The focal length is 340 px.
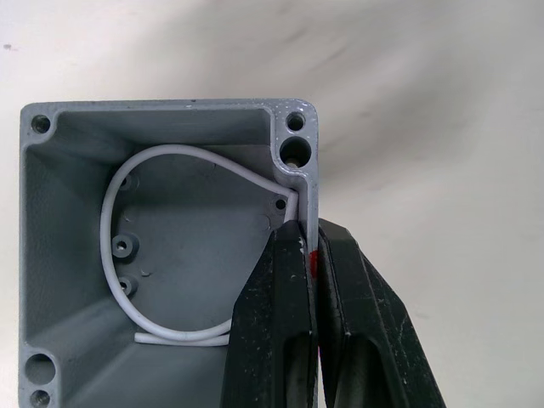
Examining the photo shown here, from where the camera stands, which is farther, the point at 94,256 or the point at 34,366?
the point at 94,256

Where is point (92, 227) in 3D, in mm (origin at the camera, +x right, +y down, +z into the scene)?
(-58, 8, 108)

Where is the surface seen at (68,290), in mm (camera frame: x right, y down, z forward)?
(-60, 26, 97)

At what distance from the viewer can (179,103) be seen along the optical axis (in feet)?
0.26

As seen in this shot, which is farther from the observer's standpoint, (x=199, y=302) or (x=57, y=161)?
(x=199, y=302)

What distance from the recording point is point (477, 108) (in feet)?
0.43

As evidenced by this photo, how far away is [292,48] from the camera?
0.453 ft

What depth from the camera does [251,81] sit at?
13.6 centimetres

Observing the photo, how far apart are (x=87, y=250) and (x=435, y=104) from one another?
5.39 inches

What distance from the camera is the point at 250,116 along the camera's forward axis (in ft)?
0.28

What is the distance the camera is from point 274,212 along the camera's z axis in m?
0.11

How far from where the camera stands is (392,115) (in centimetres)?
13.3

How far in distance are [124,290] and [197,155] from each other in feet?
0.17

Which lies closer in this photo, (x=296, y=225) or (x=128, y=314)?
(x=296, y=225)

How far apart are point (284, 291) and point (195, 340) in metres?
0.06

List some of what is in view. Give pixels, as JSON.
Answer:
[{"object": "white ring", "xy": [106, 248]}]

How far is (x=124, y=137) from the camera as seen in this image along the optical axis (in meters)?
0.10

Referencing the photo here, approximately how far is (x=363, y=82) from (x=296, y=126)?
6.6cm
